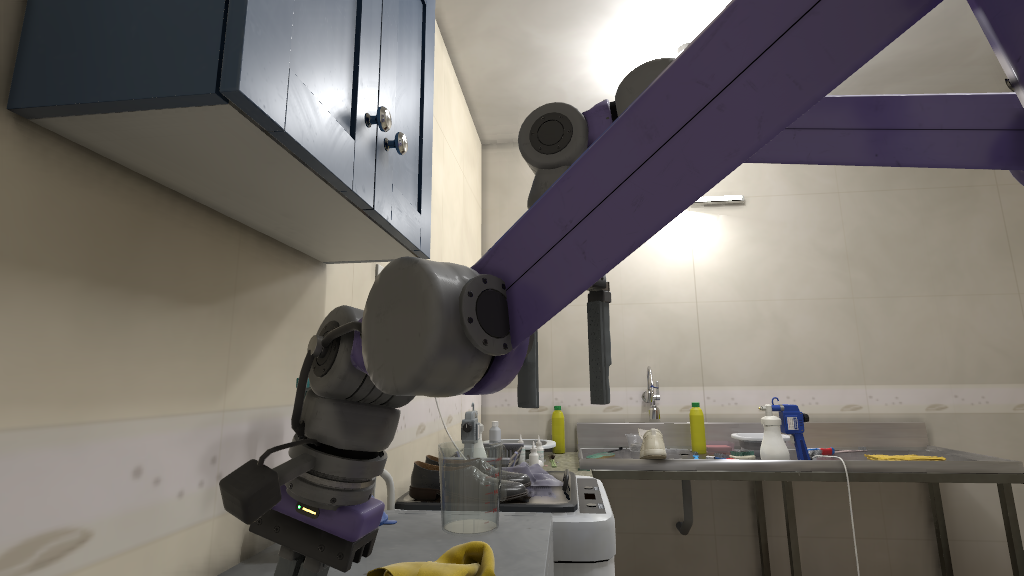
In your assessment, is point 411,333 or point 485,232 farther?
point 485,232

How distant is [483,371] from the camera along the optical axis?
0.288 m

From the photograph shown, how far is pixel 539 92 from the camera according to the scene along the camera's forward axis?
2.525m

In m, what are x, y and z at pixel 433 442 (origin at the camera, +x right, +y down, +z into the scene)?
(-0.283, 0.556, 1.789)

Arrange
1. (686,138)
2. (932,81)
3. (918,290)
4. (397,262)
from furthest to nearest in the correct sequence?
(918,290), (932,81), (397,262), (686,138)

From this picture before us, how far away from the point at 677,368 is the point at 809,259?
3.099 feet

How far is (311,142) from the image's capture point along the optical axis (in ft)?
1.772

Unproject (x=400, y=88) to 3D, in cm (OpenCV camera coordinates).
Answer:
(-19.6, -35.0, 87.3)

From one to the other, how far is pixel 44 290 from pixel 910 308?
3.338 metres

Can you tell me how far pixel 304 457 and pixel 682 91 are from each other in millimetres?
318

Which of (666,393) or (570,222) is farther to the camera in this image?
(666,393)

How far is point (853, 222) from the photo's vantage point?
2738 mm

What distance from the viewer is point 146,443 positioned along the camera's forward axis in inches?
22.73

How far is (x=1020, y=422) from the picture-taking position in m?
2.472

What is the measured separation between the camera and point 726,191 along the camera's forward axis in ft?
9.343

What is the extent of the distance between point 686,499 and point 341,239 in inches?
85.42

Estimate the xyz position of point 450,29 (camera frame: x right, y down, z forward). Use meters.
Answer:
(-0.256, -1.076, 2.068)

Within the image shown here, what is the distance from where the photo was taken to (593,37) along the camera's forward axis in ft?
6.971

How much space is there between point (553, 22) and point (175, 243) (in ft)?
6.038

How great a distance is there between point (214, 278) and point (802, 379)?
2782 millimetres

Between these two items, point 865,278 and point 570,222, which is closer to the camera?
point 570,222

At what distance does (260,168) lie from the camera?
56.8 centimetres

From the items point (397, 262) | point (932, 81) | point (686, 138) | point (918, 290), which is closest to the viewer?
point (686, 138)
